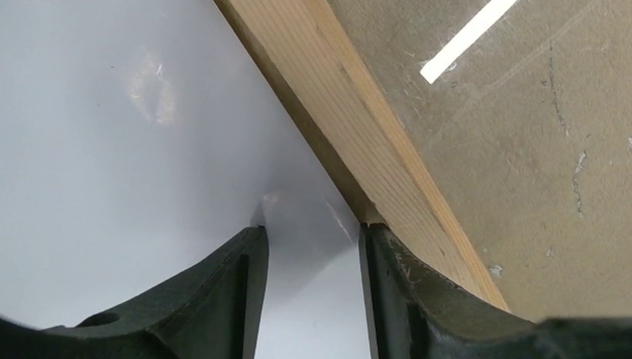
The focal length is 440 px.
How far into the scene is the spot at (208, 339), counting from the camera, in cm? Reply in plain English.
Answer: Its depth is about 8.4 cm.
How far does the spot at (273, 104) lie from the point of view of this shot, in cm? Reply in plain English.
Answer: It's roughly 13.2 cm from the lens.
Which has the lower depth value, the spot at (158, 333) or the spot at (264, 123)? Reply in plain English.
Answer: The spot at (158, 333), it seems.
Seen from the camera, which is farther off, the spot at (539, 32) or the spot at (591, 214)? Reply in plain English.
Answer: The spot at (591, 214), I'd say.
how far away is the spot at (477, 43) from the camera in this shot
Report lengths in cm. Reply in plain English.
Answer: Around 12.9 cm.
